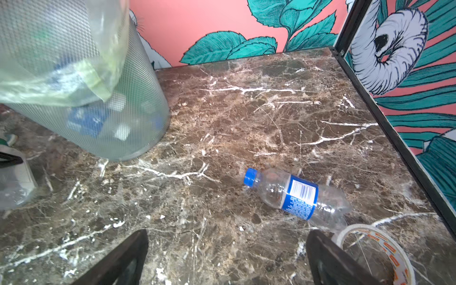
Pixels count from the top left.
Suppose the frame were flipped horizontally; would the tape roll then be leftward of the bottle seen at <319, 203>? Yes.
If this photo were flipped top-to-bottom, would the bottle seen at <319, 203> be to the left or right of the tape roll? Left.
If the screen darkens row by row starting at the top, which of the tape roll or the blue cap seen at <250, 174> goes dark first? The blue cap.
